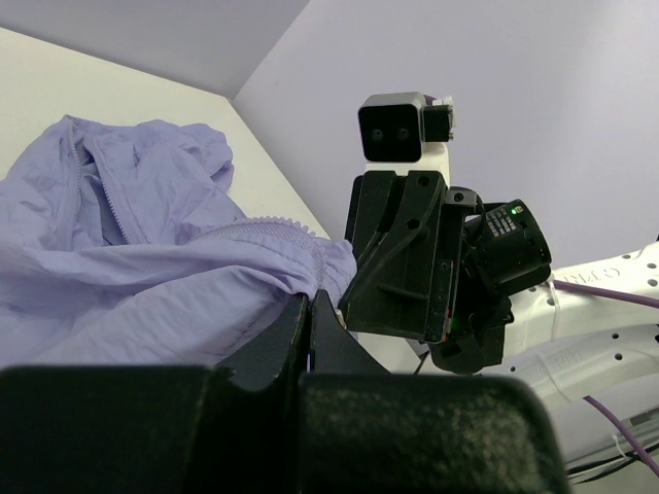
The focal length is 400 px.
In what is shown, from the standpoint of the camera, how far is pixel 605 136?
0.624 metres

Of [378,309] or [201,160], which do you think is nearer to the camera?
[378,309]

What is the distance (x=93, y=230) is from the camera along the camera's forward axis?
0.367m

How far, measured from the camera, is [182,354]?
0.140 m

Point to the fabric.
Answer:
(155, 279)

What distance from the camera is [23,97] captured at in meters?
0.458

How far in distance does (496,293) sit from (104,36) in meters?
0.661

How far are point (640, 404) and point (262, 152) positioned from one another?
84.8cm

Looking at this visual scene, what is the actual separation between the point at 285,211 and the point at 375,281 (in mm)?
563

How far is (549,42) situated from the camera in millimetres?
640

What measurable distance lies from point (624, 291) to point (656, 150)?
1.305ft

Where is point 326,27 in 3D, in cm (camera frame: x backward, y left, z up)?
(-79.7, 0.2, 44.3)

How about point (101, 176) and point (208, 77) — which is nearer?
point (101, 176)

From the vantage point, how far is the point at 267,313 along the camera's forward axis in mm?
143

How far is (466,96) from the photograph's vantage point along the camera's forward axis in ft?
2.312

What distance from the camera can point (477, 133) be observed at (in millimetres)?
707

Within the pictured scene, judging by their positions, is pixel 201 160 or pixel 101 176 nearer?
pixel 101 176

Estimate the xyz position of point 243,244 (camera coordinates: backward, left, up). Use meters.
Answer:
(-0.155, 0.032, 0.002)
